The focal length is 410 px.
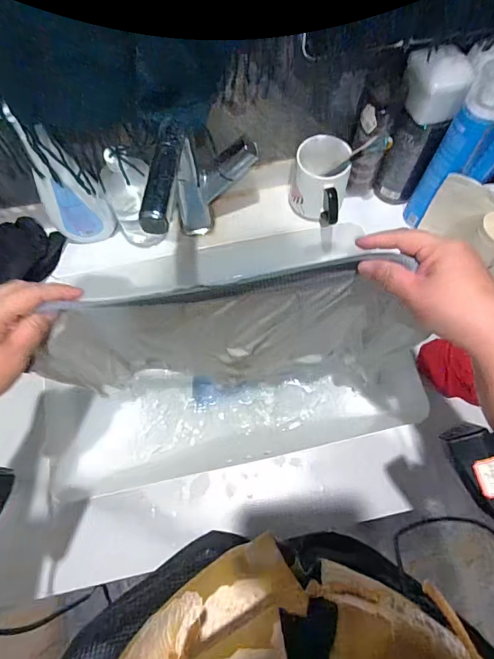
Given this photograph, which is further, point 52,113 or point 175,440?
point 175,440

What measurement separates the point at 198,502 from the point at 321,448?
0.598 ft

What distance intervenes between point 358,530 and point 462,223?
0.449 meters

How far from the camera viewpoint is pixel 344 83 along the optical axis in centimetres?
56.5

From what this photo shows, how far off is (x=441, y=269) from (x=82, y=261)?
0.553 metres

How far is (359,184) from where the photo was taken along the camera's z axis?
68.8 cm

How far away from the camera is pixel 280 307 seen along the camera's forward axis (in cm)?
41.2

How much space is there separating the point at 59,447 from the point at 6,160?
41.3 cm

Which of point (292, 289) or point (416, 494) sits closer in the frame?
point (292, 289)

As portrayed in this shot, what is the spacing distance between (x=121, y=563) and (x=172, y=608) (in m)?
0.242

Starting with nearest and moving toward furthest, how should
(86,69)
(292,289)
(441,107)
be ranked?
(292,289), (86,69), (441,107)

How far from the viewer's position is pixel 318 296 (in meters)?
0.402

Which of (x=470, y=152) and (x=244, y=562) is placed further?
(x=470, y=152)

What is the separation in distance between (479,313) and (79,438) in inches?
21.17

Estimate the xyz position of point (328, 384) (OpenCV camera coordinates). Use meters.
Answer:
(0.133, 0.090, 0.667)

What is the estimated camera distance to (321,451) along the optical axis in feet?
1.851

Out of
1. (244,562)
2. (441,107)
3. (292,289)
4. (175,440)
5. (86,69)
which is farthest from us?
(175,440)

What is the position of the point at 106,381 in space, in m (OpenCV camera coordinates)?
(-0.179, 0.066, 0.520)

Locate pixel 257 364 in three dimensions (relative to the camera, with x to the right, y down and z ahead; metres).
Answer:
(0.015, 0.049, 0.562)

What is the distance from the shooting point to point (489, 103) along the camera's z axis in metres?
0.467

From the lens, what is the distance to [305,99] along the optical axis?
0.574 metres

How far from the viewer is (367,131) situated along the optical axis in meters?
0.573

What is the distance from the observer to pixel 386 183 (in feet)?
2.165
